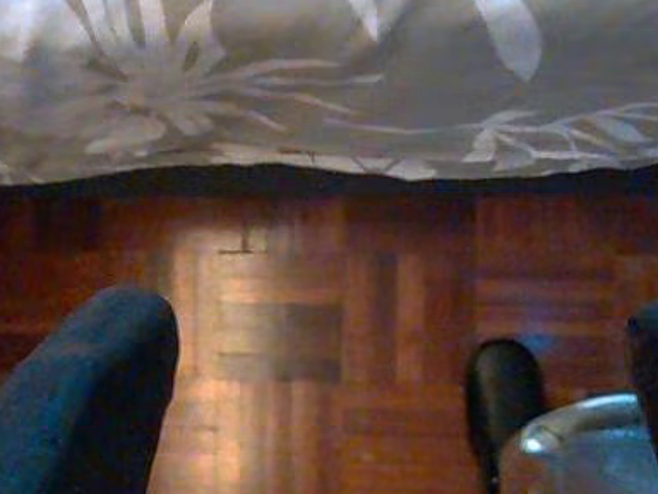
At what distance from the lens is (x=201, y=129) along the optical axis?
1.044 ft

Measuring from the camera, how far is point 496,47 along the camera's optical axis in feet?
0.851

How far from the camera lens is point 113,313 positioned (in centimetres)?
9.0

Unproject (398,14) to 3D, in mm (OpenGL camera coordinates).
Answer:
(26, 85, -256)

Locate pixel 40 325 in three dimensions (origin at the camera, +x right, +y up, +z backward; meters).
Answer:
(-0.302, -0.082, -0.725)

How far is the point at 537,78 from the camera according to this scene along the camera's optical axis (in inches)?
10.61

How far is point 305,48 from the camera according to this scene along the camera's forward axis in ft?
0.878

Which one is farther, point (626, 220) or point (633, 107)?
point (626, 220)

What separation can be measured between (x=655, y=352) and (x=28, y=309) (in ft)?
2.398

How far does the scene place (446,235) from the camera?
66.1 centimetres

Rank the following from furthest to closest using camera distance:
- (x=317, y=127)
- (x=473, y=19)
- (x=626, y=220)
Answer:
(x=626, y=220), (x=317, y=127), (x=473, y=19)

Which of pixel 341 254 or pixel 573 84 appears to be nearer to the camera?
pixel 573 84

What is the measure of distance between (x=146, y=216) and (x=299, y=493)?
1.044ft

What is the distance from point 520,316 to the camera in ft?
2.106

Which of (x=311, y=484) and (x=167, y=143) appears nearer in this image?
(x=167, y=143)

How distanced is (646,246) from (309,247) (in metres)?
0.321

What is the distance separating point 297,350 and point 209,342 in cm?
9.1

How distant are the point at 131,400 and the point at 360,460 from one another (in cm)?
61.2

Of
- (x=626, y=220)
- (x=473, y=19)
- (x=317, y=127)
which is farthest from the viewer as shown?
(x=626, y=220)

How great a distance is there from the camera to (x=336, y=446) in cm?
66.8

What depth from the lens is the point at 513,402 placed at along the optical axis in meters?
0.606

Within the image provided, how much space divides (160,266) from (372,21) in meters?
0.497

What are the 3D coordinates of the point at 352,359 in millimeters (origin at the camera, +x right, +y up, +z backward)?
(23, -110, -668)
